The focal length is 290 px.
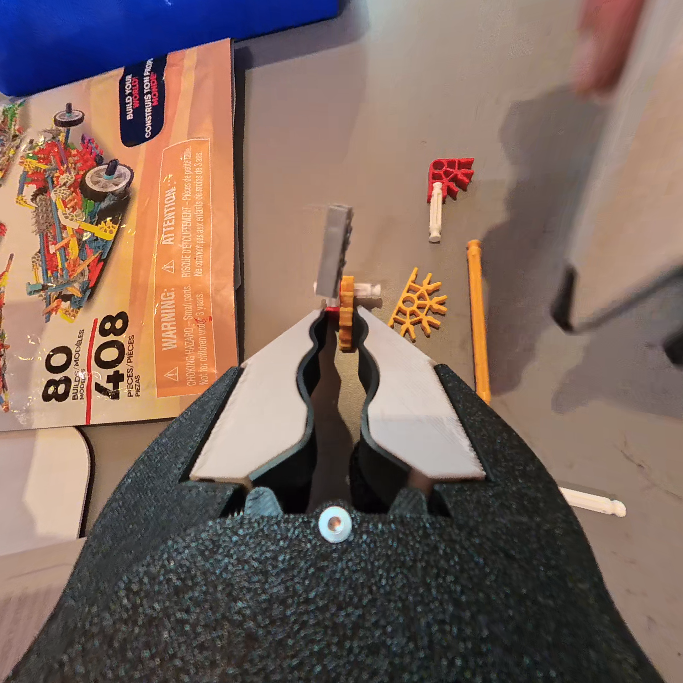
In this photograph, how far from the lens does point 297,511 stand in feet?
0.451

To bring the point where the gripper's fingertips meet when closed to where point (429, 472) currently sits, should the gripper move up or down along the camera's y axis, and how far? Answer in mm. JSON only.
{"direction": "down", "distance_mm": 44}

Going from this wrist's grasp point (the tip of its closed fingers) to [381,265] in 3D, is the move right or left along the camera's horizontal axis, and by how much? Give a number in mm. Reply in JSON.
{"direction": "right", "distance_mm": 22}

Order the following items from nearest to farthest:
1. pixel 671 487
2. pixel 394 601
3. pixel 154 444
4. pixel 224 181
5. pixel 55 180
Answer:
pixel 394 601, pixel 154 444, pixel 671 487, pixel 224 181, pixel 55 180

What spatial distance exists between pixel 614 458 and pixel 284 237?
19.6cm

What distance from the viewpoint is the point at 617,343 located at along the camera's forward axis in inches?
5.32

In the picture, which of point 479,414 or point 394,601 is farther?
point 479,414

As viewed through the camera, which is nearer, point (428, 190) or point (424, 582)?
point (424, 582)

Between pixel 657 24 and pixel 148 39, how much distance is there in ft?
0.947

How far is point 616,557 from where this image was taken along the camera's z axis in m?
0.118

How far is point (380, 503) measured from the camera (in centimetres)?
13.4

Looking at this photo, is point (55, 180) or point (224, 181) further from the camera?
point (55, 180)

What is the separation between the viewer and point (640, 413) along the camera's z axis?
0.420ft

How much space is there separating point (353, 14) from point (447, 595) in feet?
1.008

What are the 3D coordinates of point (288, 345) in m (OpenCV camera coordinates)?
(-0.020, 0.002, 0.105)

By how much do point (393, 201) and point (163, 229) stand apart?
0.132 m

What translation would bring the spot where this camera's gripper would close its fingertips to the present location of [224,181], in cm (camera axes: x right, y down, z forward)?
(-6.8, -7.8, 1.5)

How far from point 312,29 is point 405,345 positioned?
0.798 ft

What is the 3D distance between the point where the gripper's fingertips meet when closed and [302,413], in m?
0.082

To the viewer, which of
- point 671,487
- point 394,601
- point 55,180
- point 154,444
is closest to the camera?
point 394,601

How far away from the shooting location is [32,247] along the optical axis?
0.183 metres

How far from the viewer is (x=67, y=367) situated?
0.161 metres

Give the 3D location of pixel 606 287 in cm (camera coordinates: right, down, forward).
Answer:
(5.7, -1.1, 6.2)

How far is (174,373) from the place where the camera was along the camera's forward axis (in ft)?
0.491

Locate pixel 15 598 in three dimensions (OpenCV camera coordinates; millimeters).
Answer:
(-94, 74, 83)

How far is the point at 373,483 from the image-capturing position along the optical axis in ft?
0.250

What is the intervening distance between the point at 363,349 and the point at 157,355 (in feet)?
0.378
